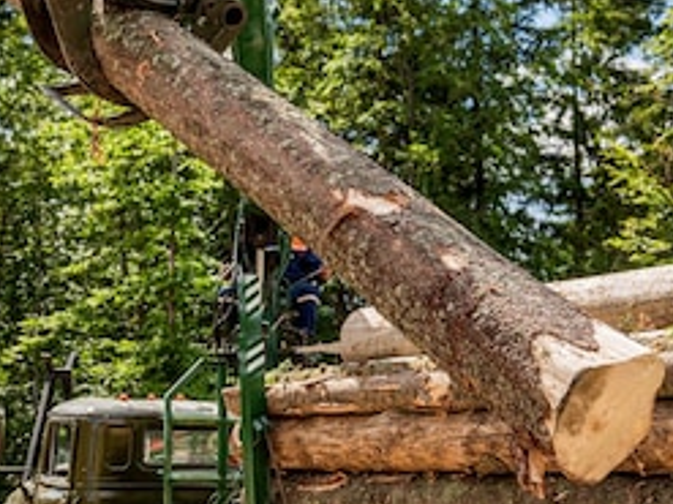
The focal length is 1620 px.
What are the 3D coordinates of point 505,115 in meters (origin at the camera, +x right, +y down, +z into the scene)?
(2.71, -2.18, 25.85)

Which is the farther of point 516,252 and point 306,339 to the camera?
point 516,252

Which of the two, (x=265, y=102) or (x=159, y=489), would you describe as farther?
(x=159, y=489)

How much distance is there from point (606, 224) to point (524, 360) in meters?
20.9

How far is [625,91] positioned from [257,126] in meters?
17.6

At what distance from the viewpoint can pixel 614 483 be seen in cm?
746

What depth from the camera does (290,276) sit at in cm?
1039

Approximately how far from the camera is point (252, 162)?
8.26m

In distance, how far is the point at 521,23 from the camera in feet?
93.2

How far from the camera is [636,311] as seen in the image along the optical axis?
7932mm

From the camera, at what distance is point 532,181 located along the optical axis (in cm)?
2644

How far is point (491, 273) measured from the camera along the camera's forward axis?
6601mm

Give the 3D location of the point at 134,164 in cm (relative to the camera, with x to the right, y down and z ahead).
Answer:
(-278, -121, 2261)

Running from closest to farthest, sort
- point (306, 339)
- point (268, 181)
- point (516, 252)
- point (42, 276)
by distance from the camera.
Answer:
1. point (268, 181)
2. point (306, 339)
3. point (516, 252)
4. point (42, 276)

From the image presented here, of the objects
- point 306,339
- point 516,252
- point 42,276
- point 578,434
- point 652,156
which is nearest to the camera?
point 578,434

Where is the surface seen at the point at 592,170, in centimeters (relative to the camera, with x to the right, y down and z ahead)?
(438, -140, 2754)

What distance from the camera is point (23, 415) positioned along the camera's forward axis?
30.7 m

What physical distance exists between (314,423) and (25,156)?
21.6m

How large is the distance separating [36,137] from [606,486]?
74.7 feet

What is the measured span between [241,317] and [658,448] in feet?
10.8

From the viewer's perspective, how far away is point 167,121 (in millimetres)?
9255

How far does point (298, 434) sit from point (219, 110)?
1.98 meters

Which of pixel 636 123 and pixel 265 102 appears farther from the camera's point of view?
pixel 636 123
